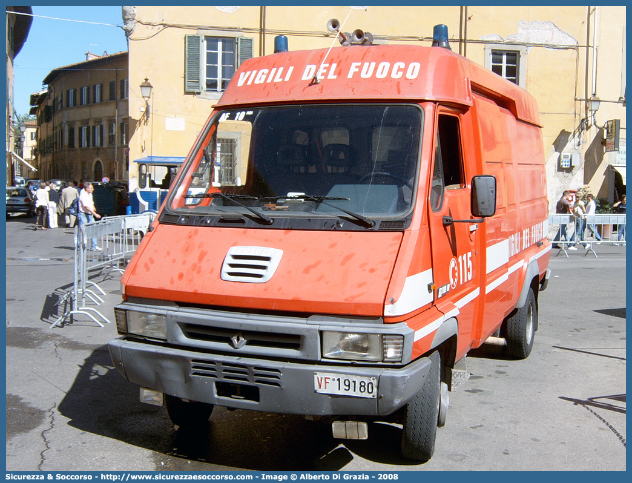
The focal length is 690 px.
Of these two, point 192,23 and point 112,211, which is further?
point 112,211

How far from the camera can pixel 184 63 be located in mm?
21844

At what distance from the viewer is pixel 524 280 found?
6.69 m

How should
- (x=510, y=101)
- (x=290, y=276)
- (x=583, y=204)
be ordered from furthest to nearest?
(x=583, y=204) > (x=510, y=101) > (x=290, y=276)

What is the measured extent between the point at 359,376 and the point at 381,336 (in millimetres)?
243

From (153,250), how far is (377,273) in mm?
1482

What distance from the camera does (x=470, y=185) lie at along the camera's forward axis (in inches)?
195

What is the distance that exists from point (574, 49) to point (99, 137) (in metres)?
31.0

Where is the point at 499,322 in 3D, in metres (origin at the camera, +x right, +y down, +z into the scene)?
(1.56, 0.69, 5.83)

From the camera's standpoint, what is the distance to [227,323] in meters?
3.88

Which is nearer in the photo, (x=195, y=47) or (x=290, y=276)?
(x=290, y=276)

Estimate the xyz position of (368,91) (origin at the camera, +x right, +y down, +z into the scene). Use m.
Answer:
(0.35, -1.01, 4.59)

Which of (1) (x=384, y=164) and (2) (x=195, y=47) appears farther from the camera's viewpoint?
(2) (x=195, y=47)

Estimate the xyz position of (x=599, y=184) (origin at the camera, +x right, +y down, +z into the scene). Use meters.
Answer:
(9.91, -2.00, 23.97)

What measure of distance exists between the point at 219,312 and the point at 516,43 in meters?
21.3

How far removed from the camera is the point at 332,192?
4.42 meters

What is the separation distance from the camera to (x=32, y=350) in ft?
23.8

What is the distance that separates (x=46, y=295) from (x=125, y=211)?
57.9ft

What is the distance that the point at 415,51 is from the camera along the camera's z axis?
4.71m

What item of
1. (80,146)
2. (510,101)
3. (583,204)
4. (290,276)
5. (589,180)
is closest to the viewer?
(290,276)

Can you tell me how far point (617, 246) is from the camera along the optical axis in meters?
19.5

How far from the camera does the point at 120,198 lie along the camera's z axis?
2767cm

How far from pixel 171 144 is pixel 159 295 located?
18.9m
